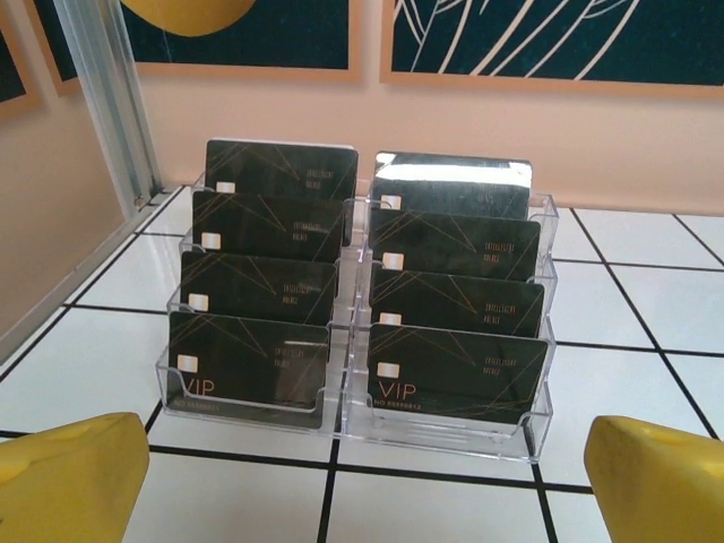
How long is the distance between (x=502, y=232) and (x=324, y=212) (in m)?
0.096

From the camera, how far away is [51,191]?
0.389 meters

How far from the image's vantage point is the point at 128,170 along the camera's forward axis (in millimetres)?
480

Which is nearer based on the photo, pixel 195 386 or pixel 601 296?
pixel 195 386

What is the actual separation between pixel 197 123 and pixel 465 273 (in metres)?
0.373

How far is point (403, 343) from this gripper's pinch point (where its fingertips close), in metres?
0.132

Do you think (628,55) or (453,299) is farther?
(628,55)

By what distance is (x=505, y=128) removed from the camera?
45.1cm

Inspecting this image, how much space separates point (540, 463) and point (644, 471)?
16.3 cm

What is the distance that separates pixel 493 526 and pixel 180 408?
0.168m

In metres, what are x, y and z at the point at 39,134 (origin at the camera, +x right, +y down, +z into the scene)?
(-0.274, -0.119, 0.377)

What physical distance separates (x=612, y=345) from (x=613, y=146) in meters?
0.254

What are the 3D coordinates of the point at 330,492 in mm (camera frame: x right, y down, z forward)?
(-14, 102, 208)

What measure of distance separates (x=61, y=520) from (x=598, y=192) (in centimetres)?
52.3

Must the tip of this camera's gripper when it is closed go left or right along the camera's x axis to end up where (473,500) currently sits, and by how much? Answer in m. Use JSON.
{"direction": "right", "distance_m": 0.051}

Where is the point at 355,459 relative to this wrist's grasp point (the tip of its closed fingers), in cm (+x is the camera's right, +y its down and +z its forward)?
(-0.3, 5.8, 12.8)

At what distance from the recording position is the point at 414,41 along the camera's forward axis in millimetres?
416

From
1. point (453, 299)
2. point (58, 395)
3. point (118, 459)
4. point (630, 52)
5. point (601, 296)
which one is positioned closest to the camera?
point (118, 459)

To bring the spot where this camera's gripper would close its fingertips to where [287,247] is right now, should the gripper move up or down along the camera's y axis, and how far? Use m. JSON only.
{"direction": "up", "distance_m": 0.049}

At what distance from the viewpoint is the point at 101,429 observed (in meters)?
0.082

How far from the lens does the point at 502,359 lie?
0.715 ft

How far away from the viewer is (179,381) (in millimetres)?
238

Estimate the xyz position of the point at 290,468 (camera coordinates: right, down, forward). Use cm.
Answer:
(-3.4, 9.5, 21.7)

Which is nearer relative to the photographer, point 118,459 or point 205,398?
point 118,459

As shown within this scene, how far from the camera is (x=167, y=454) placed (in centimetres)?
22.2

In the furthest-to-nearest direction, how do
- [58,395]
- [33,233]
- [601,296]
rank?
1. [33,233]
2. [601,296]
3. [58,395]

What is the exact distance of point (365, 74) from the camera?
1.429 feet
